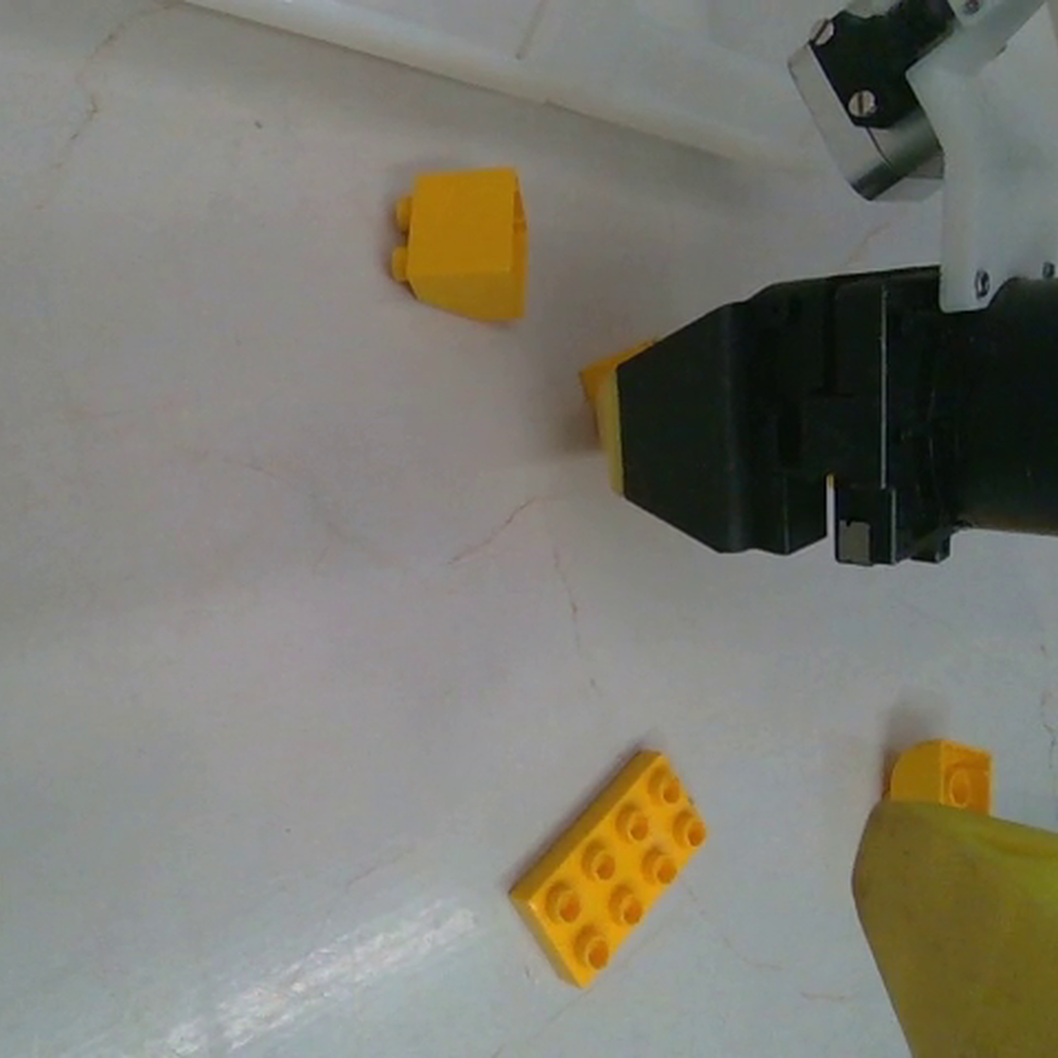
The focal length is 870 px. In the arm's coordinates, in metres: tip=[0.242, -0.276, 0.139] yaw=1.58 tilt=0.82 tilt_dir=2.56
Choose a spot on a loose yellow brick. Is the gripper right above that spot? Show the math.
Loose yellow brick: at (466, 245)
Where the gripper would land: (146, 774)
Gap right in the image ≈ 0.072 m
Gap up in the image ≈ 0.137 m
Image right, in the arm's axes = (cos(yaw), sin(yaw)) = (cos(1.58), sin(1.58)) = (-0.009, 1.000)
Image up, in the arm's axes = (-sin(yaw), cos(yaw)) = (-1.000, -0.009)
Move = gap right × image right + gap up × image up = 0.072 × (-0.009, 1.000) + 0.137 × (-1.000, -0.009) = (-0.138, 0.071) m
New position = tip + move = (0.242, -0.276) + (-0.138, 0.071) = (0.104, -0.205) m
Distance to move = √((-0.138)² + 0.071²) = 0.155 m
Lined up (within 0.02 m)? 0.155 ≥ 0.02, so no
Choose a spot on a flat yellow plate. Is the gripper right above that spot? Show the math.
Flat yellow plate: at (605, 867)
Where the gripper would land: (146, 774)
Gap right in the image ≈ 0.127 m
Gap up in the image ≈ -0.030 m
Image right, in the arm's axes = (cos(yaw), sin(yaw)) = (cos(1.58), sin(1.58)) = (-0.009, 1.000)
Image up, in the arm's axes = (-sin(yaw), cos(yaw)) = (-1.000, -0.009)
Move = gap right × image right + gap up × image up = 0.127 × (-0.009, 1.000) + (-0.030) × (-1.000, -0.009) = (0.029, 0.127) m
New position = tip + move = (0.242, -0.276) + (0.029, 0.127) = (0.271, -0.149) m
Distance to move = √(0.029² + 0.127²) = 0.130 m
Lined up (within 0.02 m)? 0.130 ≥ 0.02, so no
